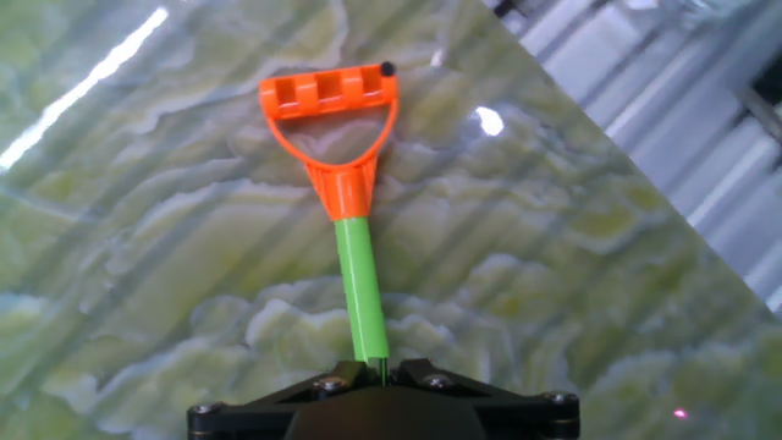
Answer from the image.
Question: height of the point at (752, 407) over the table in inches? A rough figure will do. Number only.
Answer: 0

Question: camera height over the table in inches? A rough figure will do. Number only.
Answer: 13

